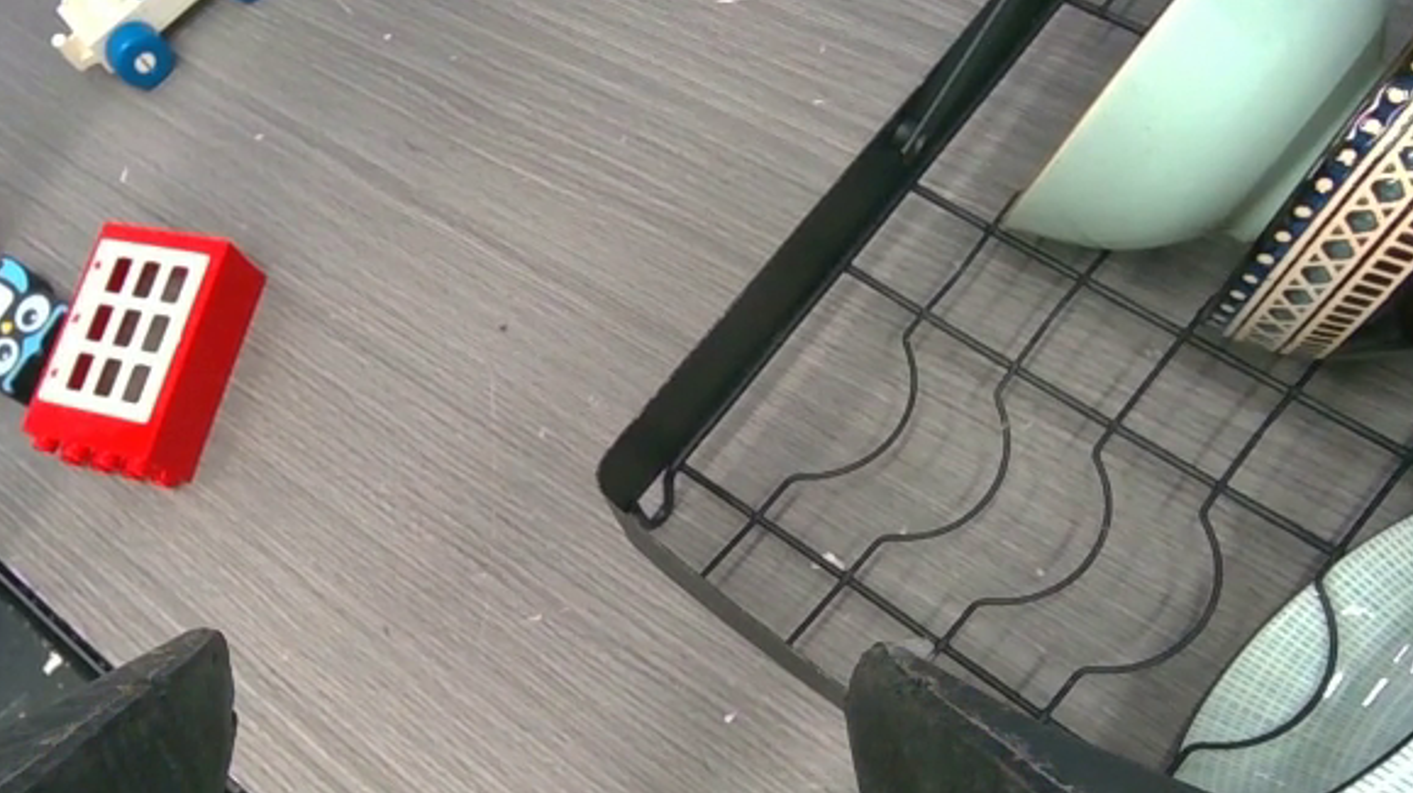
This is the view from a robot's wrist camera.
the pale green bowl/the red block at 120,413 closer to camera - the pale green bowl
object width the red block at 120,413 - 7 cm
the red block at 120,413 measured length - 10 cm
